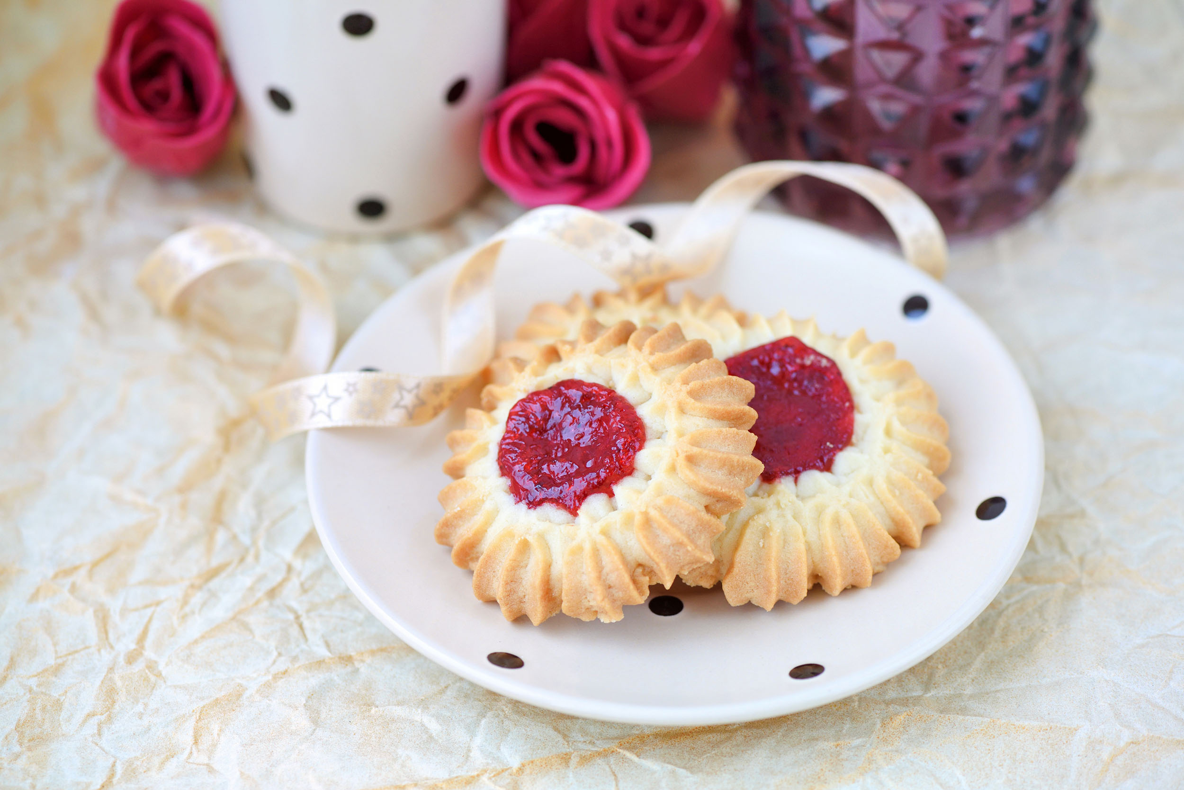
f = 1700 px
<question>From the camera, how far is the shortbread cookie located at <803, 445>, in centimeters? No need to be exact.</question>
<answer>The camera is 35 centimeters from the shortbread cookie located at <803, 445>.</answer>
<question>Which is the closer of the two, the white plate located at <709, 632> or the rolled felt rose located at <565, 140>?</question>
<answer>The white plate is closer.</answer>
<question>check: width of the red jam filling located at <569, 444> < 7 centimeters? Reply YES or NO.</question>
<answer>YES.</answer>
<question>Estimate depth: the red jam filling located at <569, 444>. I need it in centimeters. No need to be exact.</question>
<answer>34 centimeters from the camera.</answer>
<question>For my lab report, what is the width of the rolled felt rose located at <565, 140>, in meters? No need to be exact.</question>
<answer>0.04 meters or so.</answer>
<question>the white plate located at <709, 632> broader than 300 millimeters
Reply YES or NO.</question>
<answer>NO.</answer>
